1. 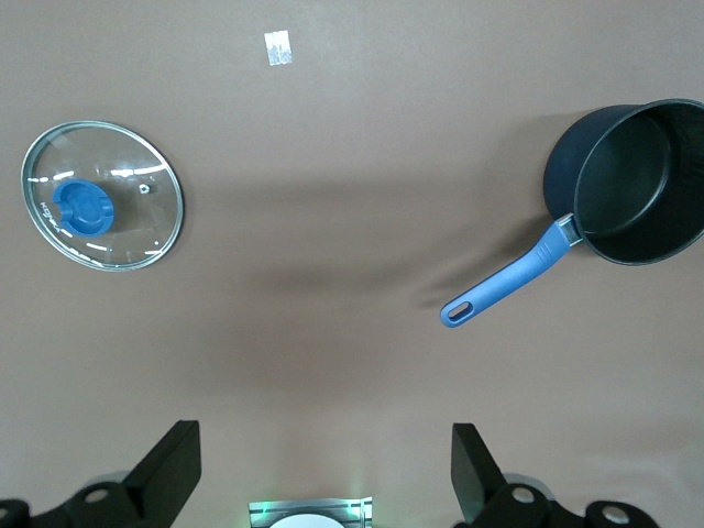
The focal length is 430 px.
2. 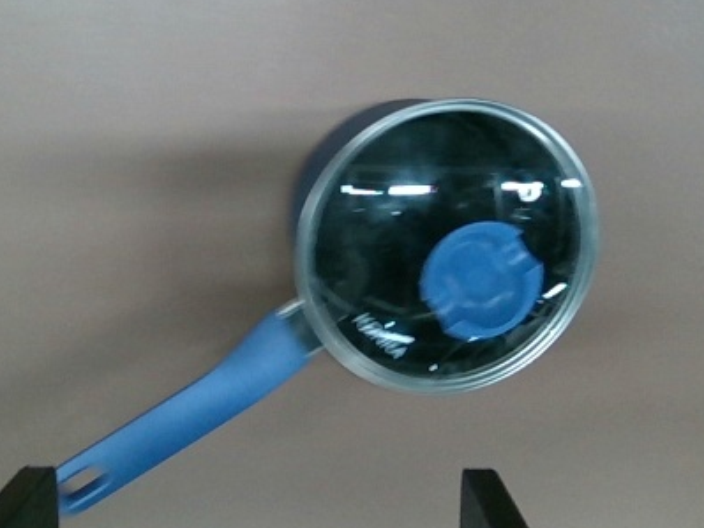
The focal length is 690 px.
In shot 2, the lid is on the right.
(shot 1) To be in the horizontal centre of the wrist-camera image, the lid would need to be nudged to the right.
